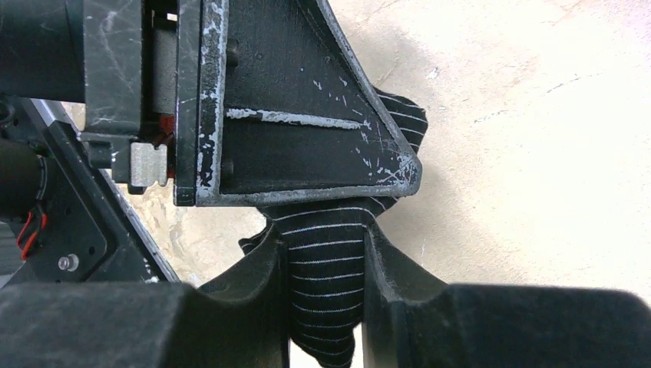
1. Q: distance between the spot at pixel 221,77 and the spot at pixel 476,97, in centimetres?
16.9 centimetres
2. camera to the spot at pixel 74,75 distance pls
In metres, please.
0.082 metres
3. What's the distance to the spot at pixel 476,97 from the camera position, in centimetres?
20.1 centimetres
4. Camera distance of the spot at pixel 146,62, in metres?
0.074 metres
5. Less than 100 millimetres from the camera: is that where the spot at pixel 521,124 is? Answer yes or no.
no
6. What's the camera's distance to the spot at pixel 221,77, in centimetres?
8.0 centimetres
